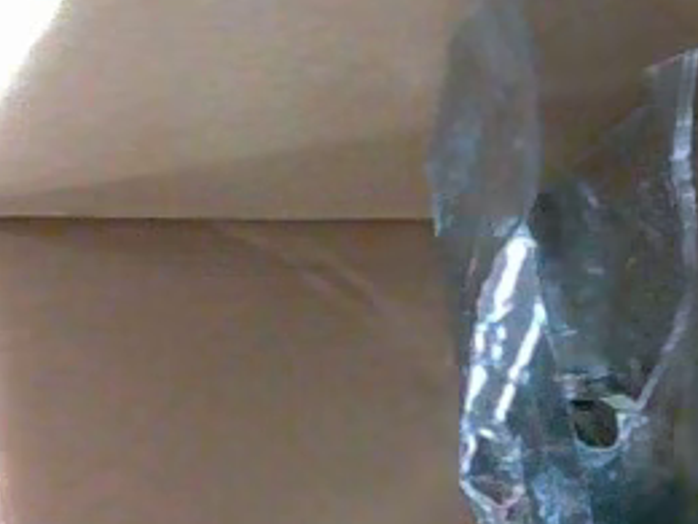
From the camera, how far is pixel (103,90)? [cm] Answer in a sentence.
In camera coordinates, pixel (103,90) has a depth of 20.2 cm.
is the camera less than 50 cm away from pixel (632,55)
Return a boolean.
true
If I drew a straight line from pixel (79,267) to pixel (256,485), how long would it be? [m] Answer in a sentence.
A string stretched from pixel (79,267) to pixel (256,485) would measure 0.066 m.
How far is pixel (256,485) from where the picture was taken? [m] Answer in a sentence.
The z-distance from the camera to pixel (256,485) is 0.263 m.
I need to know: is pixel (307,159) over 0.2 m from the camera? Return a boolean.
true
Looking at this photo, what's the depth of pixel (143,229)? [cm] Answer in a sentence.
Pixel (143,229) is at a depth of 27.0 cm.
